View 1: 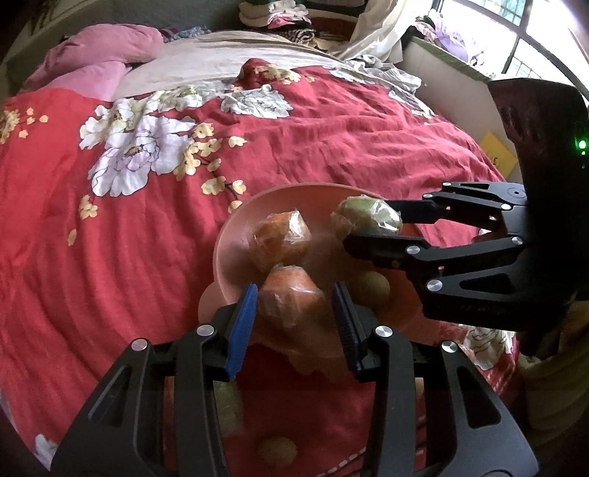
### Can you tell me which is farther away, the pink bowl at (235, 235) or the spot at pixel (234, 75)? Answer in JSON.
{"result": "spot at pixel (234, 75)"}

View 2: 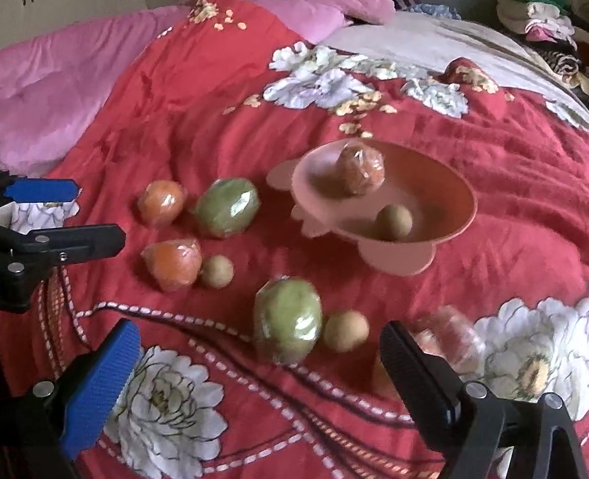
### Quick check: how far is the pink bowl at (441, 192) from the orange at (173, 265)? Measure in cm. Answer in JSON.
{"result_cm": 21.7}

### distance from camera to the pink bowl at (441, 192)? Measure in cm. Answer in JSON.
{"result_cm": 24.3}

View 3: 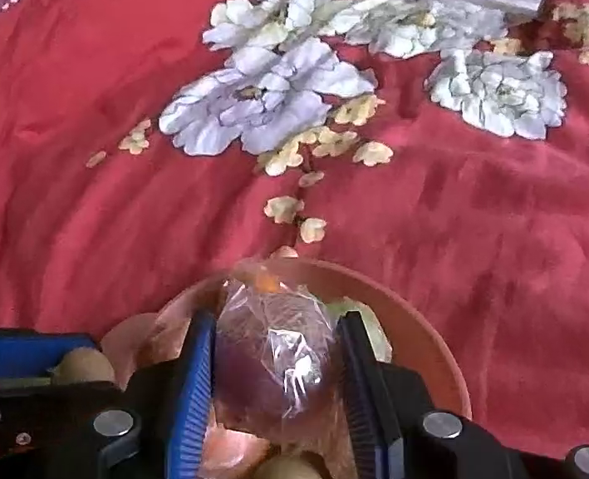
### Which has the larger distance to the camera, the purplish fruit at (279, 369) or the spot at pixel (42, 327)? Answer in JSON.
{"result": "spot at pixel (42, 327)"}

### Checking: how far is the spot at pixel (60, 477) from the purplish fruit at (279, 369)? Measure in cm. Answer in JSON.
{"result_cm": 5.0}

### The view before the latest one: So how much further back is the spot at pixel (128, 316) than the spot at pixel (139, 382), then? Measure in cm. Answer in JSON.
{"result_cm": 3.5}

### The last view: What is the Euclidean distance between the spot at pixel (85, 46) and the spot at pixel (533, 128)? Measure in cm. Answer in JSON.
{"result_cm": 37.8}

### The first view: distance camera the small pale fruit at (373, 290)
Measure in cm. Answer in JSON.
{"result_cm": 14.2}

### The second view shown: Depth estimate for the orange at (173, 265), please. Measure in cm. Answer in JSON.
{"result_cm": 20.0}

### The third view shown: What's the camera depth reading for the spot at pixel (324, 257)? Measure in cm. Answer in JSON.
{"result_cm": 26.1}

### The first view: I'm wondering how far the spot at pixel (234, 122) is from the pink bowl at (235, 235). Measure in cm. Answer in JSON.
{"result_cm": 16.1}

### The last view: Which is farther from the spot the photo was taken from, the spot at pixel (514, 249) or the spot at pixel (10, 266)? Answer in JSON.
{"result": "spot at pixel (10, 266)"}

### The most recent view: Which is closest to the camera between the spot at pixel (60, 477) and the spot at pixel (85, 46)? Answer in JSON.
{"result": "spot at pixel (60, 477)"}

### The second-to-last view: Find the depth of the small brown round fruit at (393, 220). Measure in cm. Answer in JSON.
{"result_cm": 21.3}

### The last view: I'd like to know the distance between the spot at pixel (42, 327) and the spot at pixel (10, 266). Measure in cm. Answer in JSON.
{"result_cm": 6.1}

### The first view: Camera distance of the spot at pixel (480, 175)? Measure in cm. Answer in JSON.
{"result_cm": 29.2}

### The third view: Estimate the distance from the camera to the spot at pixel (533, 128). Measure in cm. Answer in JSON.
{"result_cm": 30.2}

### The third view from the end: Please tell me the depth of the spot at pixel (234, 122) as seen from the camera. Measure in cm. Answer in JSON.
{"result_cm": 24.2}

